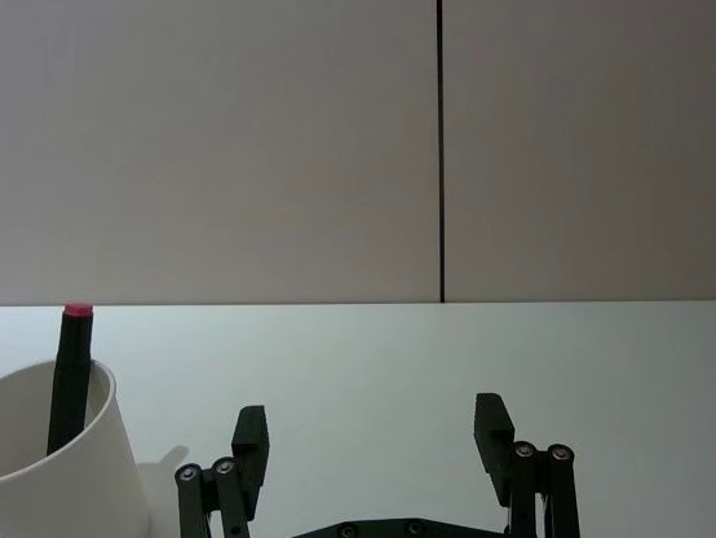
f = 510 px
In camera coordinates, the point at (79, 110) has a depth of 18.3 inches.
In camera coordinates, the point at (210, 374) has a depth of 18.6 inches.
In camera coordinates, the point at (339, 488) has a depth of 14.5 inches.
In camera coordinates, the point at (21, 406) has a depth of 11.9 inches.
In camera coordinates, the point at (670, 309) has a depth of 19.4 inches.
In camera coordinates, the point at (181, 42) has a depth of 16.6 inches.
